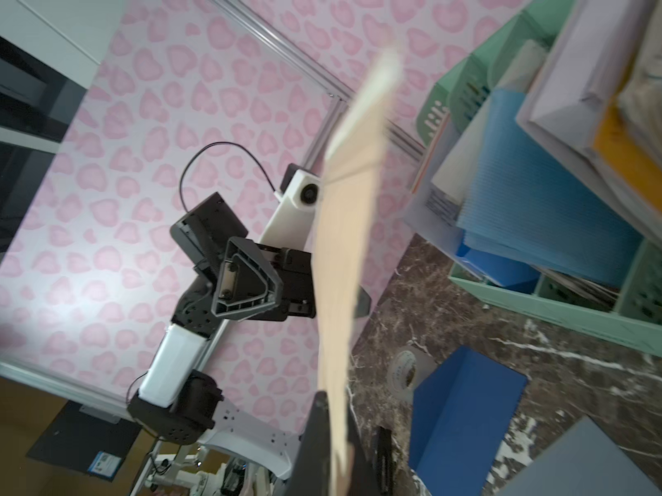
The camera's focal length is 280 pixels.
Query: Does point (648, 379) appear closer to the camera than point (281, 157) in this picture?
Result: yep
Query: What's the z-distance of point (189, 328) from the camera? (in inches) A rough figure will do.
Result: I'd say 14 in.
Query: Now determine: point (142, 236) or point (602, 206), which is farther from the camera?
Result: Point (142, 236).
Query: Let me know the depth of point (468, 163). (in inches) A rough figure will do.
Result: That's 13 in.
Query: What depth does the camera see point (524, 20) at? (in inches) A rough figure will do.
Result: Looks like 13 in.
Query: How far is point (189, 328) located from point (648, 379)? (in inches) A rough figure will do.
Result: Just about 20 in.
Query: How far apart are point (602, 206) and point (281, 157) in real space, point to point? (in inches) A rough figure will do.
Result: About 27 in.
